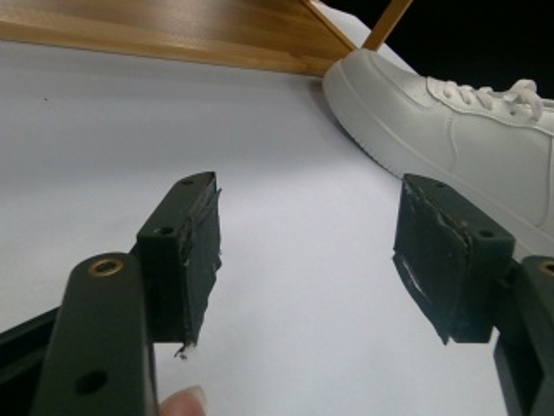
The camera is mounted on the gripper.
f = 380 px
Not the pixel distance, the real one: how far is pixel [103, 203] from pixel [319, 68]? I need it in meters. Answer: 0.28
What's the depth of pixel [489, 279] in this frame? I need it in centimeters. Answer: 8
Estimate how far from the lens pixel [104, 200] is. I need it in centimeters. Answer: 17
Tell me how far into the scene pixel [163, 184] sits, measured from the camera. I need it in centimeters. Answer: 19
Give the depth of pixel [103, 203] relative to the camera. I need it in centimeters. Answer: 17
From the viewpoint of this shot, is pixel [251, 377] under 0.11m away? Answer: no
